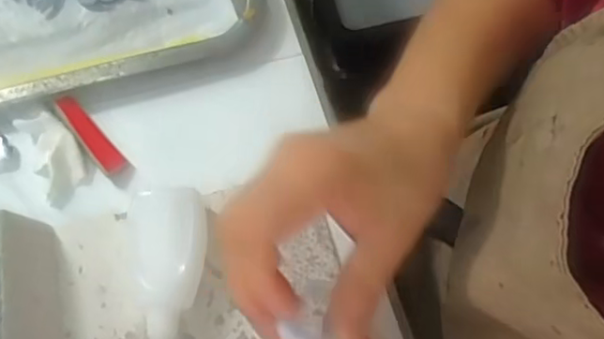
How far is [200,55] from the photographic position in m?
0.386

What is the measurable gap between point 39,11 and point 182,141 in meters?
0.137

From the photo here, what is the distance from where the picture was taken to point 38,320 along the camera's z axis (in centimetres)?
30.7

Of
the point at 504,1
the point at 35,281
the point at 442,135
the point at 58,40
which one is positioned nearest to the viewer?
the point at 442,135

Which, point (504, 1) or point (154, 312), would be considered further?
point (504, 1)

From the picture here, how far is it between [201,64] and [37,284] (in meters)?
0.166

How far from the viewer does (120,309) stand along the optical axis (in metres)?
0.332

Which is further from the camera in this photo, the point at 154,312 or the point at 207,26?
the point at 207,26

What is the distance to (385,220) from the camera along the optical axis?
26.1 centimetres

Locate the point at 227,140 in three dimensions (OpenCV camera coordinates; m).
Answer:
(-0.050, -0.020, 0.398)

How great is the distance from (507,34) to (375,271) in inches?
6.74

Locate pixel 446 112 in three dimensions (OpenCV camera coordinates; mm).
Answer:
(68, -28, 291)

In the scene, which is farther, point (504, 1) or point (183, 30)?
point (183, 30)

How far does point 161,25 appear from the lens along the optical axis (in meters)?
0.407

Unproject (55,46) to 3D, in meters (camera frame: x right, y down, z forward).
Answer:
(-0.167, -0.084, 0.393)

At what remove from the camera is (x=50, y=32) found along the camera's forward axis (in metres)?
0.396

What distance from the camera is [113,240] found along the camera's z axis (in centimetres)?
34.6

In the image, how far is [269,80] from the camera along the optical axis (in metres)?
0.400

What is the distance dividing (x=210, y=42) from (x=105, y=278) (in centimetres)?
16.1

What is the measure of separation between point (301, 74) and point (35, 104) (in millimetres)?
173

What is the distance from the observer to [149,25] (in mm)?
406

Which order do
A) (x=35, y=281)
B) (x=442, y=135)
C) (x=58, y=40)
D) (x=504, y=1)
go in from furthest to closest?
1. (x=58, y=40)
2. (x=504, y=1)
3. (x=35, y=281)
4. (x=442, y=135)
